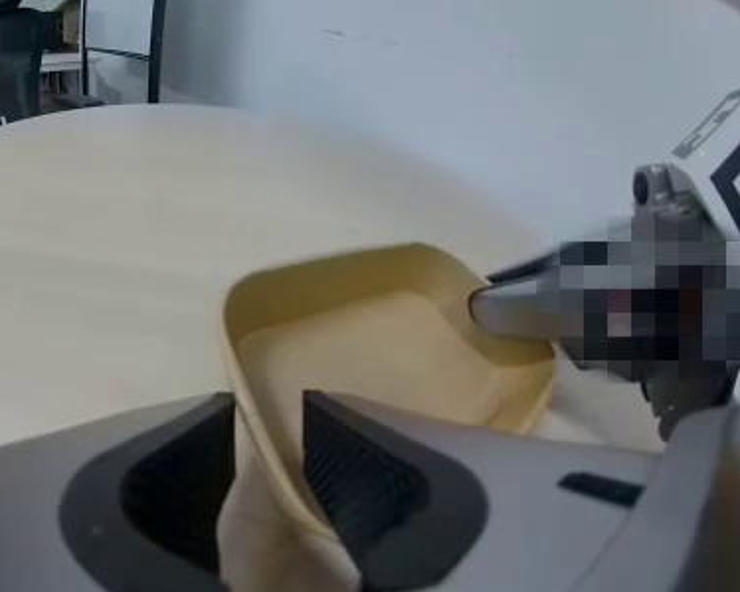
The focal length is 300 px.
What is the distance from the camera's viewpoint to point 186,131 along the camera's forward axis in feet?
1.236

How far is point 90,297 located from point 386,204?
1.217 feet

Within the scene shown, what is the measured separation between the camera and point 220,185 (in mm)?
291

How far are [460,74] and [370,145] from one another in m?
0.252

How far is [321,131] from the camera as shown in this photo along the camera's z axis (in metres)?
0.618

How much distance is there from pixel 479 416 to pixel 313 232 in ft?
0.701

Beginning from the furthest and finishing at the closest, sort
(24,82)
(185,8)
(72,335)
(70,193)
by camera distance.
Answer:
(185,8) > (24,82) > (70,193) > (72,335)

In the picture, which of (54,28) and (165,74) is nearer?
(165,74)

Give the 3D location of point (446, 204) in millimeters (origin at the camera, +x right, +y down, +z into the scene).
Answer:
(133, -149, 505)

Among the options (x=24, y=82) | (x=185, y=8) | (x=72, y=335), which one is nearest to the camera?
(x=72, y=335)

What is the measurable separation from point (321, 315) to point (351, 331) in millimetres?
18

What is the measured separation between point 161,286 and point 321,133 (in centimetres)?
56.7

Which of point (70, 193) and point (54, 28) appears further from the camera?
point (54, 28)

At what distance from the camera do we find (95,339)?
119 mm

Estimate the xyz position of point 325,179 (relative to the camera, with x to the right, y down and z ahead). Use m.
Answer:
(-0.058, -0.169, 0.409)

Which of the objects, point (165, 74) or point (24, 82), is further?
point (165, 74)

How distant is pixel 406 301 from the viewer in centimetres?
18.3

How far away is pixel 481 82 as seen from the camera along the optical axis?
0.549 m

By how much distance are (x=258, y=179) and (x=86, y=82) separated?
1891 mm

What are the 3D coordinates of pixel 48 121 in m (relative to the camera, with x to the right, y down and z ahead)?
(-0.489, -0.273, 0.235)

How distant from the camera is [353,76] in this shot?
65.8 cm

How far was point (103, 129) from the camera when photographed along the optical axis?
0.282 m

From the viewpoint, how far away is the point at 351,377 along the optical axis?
0.151m
